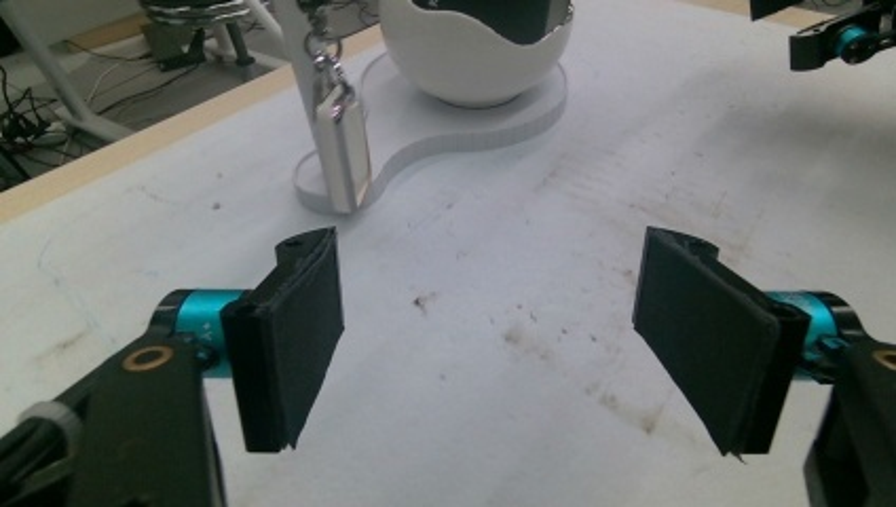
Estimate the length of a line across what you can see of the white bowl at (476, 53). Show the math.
True span ≈ 11.2 cm
Edges: (392, 53), (561, 53)
Span in the image = 561 − 392 = 169 px
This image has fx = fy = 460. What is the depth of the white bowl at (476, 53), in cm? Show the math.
Distance = focal length × true span ÷ span in the image = 460 × 11.2 ÷ 169 = 30.5 cm
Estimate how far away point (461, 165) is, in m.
0.314
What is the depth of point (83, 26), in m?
1.378
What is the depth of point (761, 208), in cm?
27.9
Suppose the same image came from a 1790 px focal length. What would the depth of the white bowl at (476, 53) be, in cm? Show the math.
Distance = focal length × true span ÷ span in the image = 1790 × 11.2 ÷ 169 = 118.6 cm
